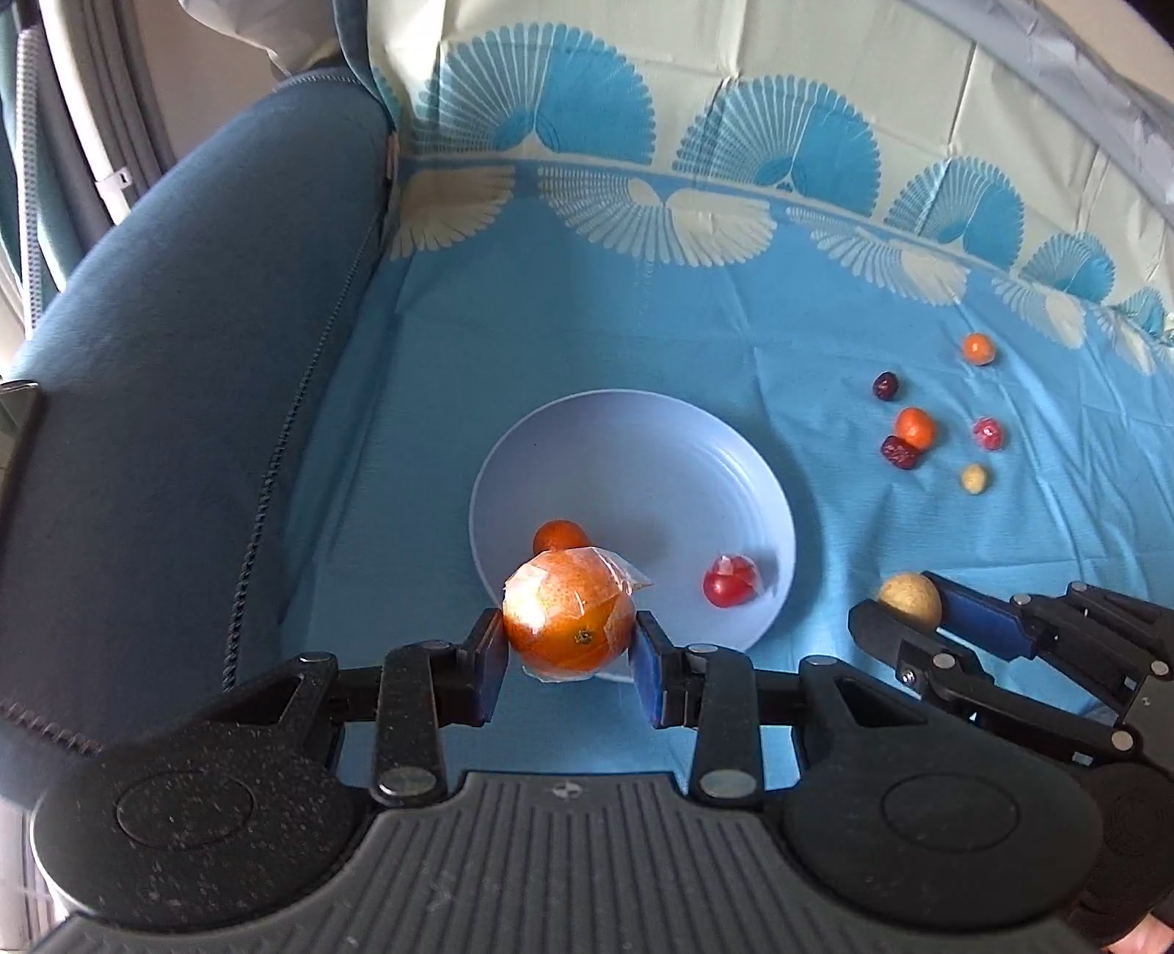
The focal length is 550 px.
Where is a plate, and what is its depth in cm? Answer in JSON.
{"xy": [662, 485], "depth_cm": 33.9}
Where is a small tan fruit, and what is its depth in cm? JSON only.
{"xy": [910, 594], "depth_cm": 15.2}
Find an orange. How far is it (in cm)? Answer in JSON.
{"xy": [915, 425], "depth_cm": 36.4}
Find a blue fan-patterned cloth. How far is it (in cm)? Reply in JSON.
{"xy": [748, 282], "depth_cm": 47.1}
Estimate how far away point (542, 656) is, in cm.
13.1
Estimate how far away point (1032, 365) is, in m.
0.46
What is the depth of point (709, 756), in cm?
6.6
